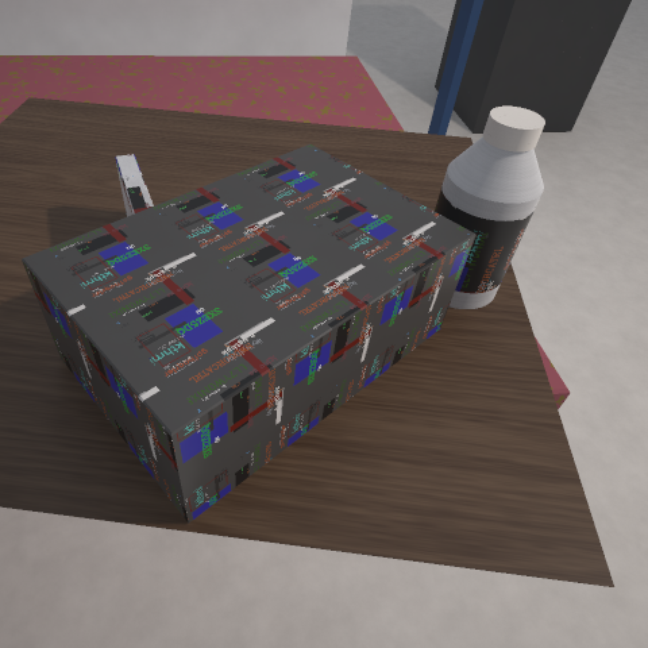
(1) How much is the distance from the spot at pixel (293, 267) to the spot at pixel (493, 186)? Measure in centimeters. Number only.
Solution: 13.1
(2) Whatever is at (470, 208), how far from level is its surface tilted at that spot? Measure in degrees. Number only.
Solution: 90
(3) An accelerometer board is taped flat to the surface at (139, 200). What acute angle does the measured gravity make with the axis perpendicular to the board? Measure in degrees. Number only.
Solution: 0
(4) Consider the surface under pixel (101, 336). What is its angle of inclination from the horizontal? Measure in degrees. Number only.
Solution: 1
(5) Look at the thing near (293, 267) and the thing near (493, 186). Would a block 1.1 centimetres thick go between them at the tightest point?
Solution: Yep.
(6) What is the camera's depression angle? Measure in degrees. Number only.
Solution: 45
